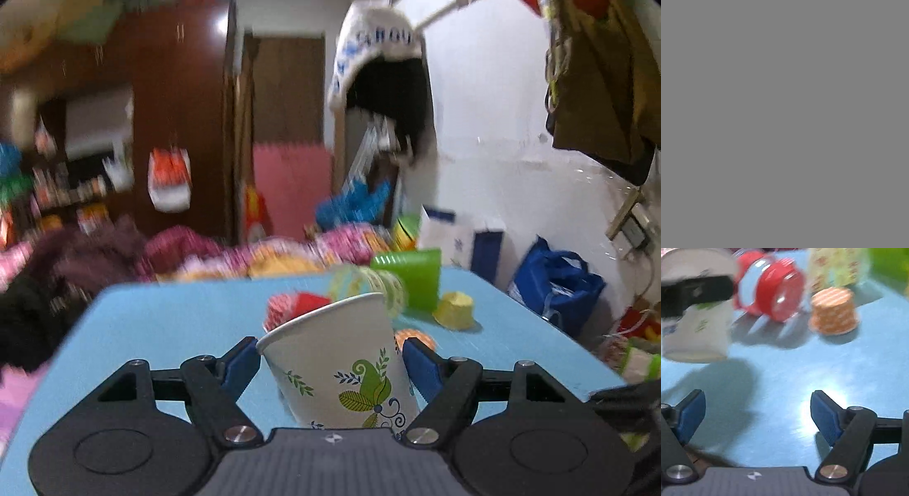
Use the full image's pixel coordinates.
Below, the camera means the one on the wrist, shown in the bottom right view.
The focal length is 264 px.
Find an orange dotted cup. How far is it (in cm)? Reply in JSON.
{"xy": [834, 312], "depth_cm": 22.3}
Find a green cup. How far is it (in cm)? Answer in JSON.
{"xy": [899, 249], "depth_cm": 24.9}
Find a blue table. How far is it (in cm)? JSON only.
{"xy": [902, 362], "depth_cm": 18.0}
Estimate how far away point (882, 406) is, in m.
0.16
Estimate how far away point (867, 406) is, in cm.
15.9
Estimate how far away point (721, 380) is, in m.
0.23
